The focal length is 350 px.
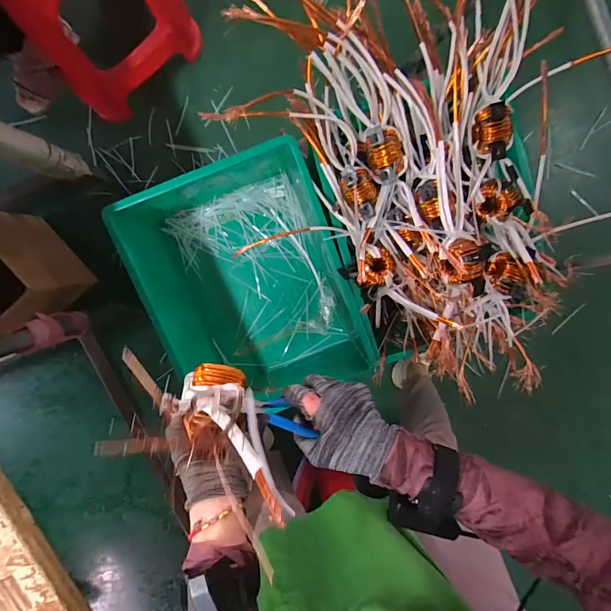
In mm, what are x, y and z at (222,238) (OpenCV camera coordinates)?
(-220, -178, 923)

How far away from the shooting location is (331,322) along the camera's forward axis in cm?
95.7

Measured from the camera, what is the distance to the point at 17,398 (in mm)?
1064

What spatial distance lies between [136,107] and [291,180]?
0.514m

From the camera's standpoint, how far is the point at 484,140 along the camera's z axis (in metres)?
0.679

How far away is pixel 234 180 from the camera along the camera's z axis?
0.881 metres

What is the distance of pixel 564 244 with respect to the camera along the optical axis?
42.21 inches

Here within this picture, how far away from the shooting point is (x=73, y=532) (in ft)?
3.675

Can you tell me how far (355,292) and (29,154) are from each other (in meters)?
0.719

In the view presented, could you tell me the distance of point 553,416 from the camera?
4.399ft

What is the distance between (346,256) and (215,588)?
1.882 ft

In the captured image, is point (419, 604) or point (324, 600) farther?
point (324, 600)

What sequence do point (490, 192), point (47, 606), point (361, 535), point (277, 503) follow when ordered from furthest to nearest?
point (490, 192) → point (361, 535) → point (47, 606) → point (277, 503)

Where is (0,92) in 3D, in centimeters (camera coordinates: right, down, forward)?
(-88.0, -61.5, 100.6)

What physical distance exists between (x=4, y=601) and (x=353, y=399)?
493 mm

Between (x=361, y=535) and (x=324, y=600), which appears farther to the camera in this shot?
(x=361, y=535)

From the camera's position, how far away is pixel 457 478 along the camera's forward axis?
335 mm

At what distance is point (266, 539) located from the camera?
2.222 feet

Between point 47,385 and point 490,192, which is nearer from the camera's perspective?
point 490,192

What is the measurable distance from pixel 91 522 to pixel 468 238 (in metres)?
1.410

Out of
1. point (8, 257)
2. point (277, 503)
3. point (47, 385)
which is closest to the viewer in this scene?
point (277, 503)

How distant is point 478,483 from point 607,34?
0.719 m

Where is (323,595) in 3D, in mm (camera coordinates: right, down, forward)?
(29, 456, 547)
